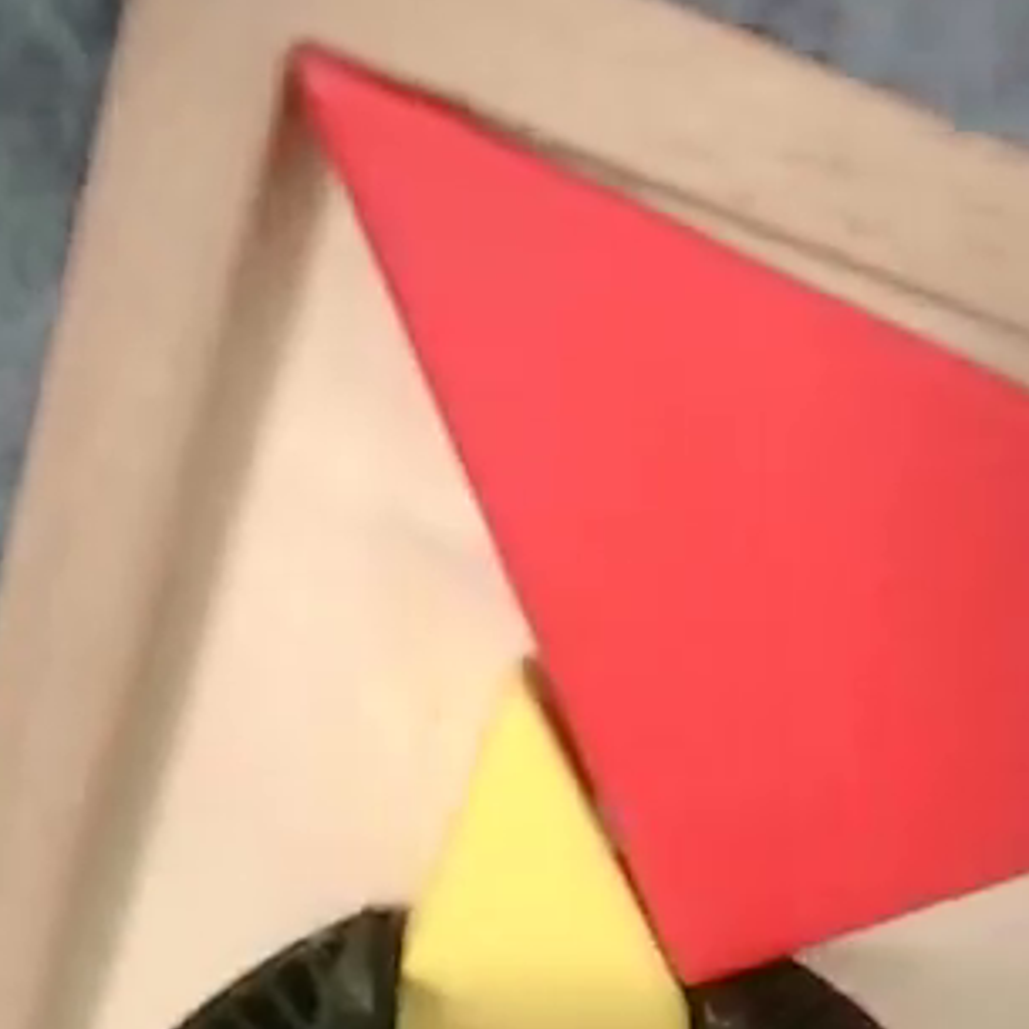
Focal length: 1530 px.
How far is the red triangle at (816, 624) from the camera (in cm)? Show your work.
Real size ≈ 4.7 cm
Edge pixels: (664, 943), (945, 356)
Apparent size = √((945 - 664)² + (943 - 356)²) = 651 px
Distance = focal length × real size / apparent size = 1530 × 4.7 / 651 = 11.0 cm
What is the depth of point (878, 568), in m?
0.106
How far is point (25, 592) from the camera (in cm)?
10.7
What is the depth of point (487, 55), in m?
0.093
